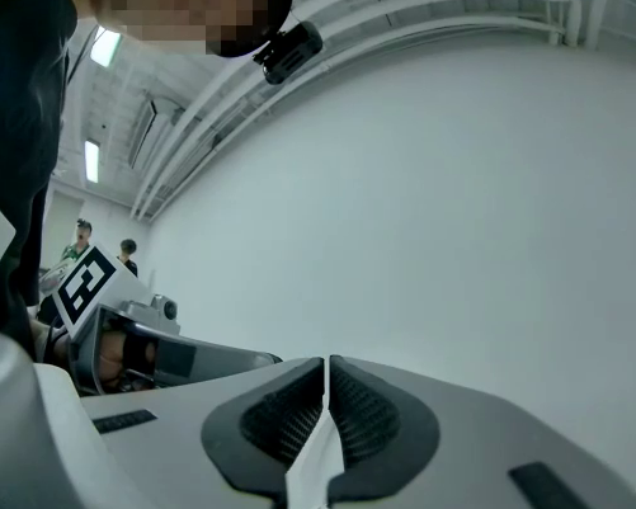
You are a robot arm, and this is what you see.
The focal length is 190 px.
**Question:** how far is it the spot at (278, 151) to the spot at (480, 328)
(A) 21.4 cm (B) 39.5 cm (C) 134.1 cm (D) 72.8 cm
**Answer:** (C)

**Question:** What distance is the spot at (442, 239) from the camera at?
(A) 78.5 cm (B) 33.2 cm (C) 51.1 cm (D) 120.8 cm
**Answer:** (C)

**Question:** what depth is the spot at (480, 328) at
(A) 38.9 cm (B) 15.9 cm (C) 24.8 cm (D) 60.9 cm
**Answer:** (A)

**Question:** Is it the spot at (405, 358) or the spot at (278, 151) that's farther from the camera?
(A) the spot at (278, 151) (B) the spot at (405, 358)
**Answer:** (A)

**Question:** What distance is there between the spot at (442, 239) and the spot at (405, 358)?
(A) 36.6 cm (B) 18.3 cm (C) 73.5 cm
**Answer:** (A)

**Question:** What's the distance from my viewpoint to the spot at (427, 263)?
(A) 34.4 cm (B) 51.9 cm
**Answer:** (B)

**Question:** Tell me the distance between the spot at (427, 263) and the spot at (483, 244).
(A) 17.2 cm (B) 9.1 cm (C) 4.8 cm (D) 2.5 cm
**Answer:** (A)

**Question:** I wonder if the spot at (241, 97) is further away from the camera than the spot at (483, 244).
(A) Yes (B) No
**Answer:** (A)

